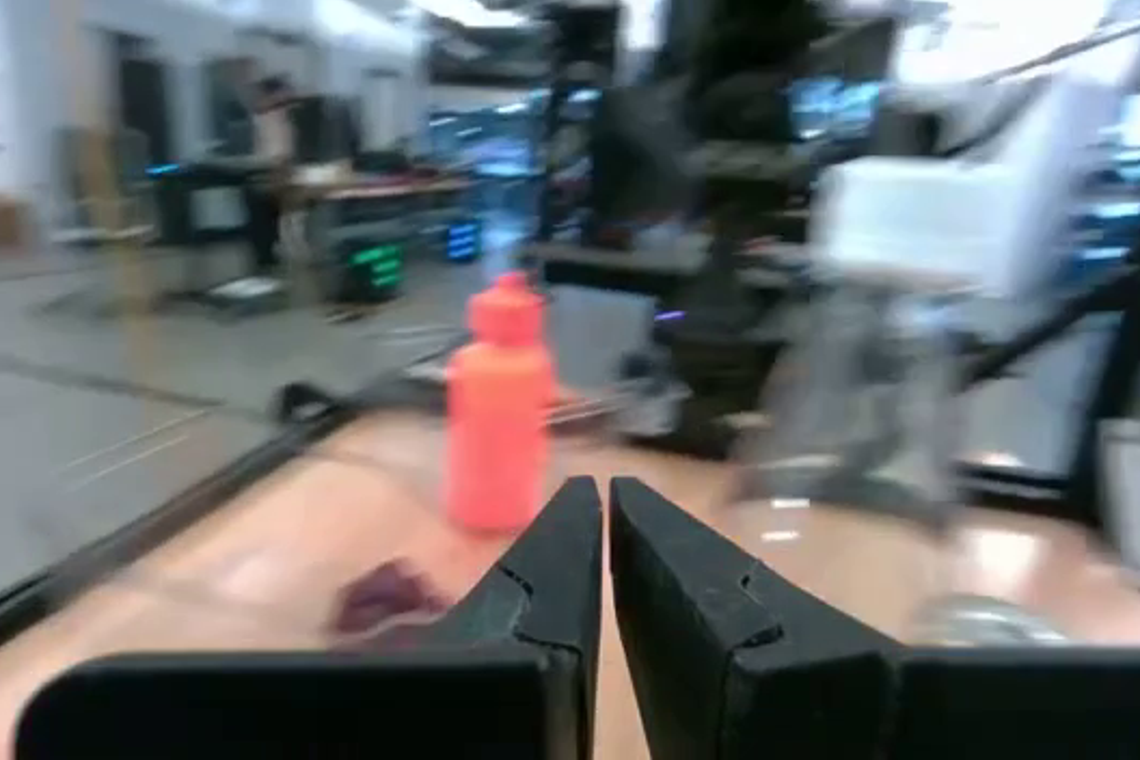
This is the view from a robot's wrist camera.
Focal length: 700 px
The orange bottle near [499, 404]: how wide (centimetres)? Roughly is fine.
Best guess: 9 centimetres.
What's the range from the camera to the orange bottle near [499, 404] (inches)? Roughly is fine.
Roughly 20 inches.
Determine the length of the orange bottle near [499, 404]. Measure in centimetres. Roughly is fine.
Around 20 centimetres long.
